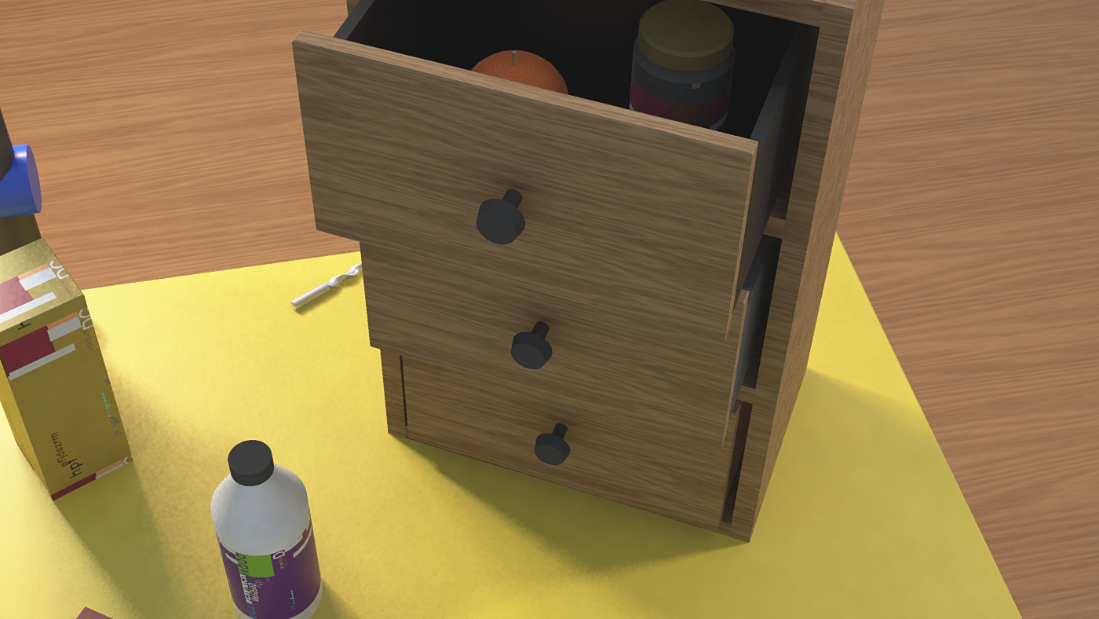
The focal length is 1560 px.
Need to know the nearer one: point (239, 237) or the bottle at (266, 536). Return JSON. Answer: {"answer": "bottle at (266, 536)"}
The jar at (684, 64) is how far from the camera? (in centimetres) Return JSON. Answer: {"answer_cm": 93.0}
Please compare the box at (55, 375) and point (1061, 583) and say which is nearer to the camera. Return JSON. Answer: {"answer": "box at (55, 375)"}
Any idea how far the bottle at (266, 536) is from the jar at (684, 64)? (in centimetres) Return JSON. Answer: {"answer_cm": 43.7}
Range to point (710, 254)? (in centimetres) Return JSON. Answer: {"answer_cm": 85.8}
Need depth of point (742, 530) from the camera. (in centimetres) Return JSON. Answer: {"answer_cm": 122.1}
